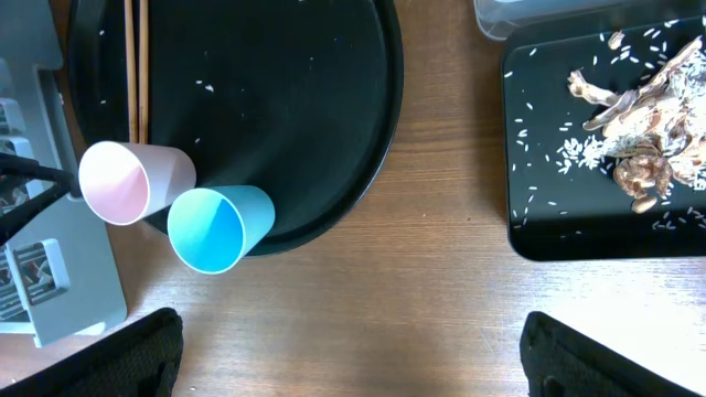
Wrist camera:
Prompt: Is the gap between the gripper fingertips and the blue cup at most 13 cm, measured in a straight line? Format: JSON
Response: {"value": false}

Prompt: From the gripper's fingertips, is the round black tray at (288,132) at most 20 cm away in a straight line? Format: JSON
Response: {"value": false}

